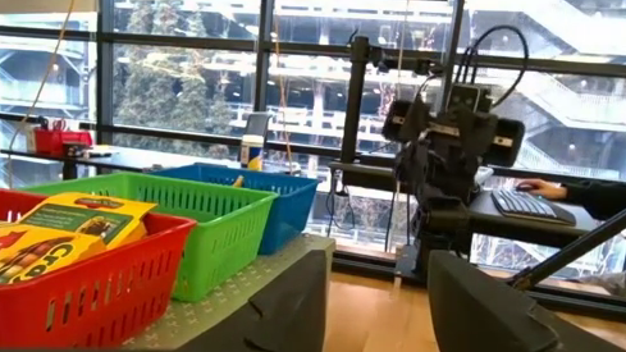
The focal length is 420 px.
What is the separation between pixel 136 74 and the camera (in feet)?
12.642

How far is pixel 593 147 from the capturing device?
2904 millimetres

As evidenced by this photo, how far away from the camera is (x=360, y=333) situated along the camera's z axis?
1.788 ft

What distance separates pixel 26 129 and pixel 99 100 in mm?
1520

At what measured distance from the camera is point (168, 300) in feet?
0.794

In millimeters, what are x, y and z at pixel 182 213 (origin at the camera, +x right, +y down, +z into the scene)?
(-114, 33, 368)

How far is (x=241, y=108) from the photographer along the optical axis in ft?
11.810

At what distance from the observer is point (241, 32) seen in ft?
11.655

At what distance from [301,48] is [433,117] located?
9.868ft

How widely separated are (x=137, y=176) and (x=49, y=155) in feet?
8.064

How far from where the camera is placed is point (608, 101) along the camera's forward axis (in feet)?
9.332

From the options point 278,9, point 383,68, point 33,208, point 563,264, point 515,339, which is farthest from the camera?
point 278,9

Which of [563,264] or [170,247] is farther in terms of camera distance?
[563,264]

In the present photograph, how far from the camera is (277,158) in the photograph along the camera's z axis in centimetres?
351.7

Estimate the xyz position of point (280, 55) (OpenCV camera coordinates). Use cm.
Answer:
(-25.7, -98.4, 347.4)

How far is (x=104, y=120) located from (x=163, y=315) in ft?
13.789

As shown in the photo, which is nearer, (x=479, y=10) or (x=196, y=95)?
(x=479, y=10)

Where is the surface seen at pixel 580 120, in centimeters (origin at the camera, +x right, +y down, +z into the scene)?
(195.4, -40.4, 291.8)

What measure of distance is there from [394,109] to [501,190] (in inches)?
38.84

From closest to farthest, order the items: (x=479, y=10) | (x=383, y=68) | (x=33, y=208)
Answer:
(x=33, y=208)
(x=383, y=68)
(x=479, y=10)

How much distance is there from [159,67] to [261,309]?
13.338ft

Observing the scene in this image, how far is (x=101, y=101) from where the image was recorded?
156.40 inches

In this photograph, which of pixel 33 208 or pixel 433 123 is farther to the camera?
pixel 433 123
